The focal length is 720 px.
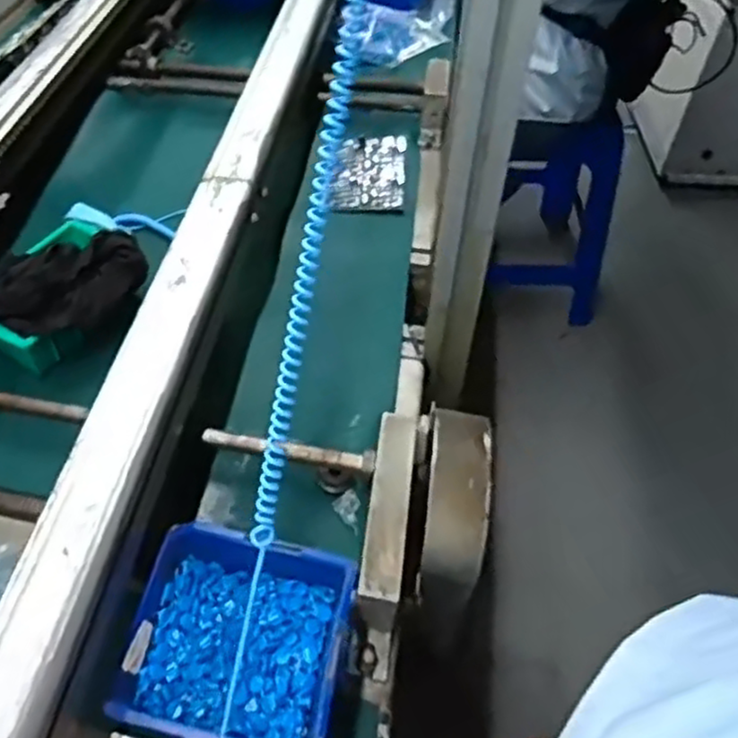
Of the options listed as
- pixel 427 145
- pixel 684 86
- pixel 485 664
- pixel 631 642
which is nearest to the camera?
pixel 631 642

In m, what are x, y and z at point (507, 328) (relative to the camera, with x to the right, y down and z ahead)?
(0.284, -0.090, 1.554)

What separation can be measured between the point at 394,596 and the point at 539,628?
2.531ft

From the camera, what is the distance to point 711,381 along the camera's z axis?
1437mm

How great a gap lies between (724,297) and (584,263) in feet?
1.841

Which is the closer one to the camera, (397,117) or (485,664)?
(397,117)

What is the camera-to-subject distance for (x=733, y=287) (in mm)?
1827

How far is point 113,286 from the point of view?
2.061ft

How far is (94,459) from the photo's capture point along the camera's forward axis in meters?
0.456

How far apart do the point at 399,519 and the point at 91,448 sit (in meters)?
0.211

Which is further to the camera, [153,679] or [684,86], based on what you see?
[684,86]

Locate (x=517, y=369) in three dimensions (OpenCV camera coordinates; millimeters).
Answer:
(299, -5, 1544)

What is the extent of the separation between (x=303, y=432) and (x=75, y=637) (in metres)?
0.258

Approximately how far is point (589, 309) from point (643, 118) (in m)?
0.698

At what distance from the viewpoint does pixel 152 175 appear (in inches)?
32.76

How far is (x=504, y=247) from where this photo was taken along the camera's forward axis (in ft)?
5.828

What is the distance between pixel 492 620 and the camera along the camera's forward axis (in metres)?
1.158

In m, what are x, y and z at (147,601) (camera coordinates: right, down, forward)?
(-0.148, 0.153, 0.483)

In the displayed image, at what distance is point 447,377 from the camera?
66.1 cm

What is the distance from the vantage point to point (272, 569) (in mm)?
506

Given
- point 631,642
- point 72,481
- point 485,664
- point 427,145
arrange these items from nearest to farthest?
1. point 631,642
2. point 72,481
3. point 427,145
4. point 485,664

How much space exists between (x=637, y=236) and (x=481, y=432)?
1585mm
